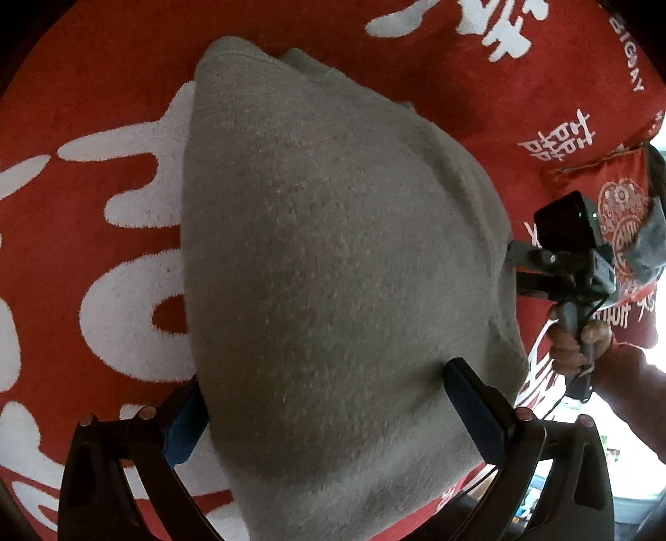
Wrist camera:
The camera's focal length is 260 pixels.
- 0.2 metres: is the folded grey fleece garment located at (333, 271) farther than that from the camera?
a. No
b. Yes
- a
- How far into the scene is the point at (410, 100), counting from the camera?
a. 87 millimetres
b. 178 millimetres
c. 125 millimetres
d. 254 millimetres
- b
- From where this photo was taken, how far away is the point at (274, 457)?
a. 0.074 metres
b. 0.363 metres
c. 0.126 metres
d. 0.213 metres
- a
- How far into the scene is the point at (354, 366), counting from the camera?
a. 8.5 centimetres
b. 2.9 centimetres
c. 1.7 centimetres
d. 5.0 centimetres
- a
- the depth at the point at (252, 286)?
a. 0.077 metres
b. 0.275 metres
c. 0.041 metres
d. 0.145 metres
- a
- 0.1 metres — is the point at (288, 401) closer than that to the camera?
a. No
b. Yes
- b
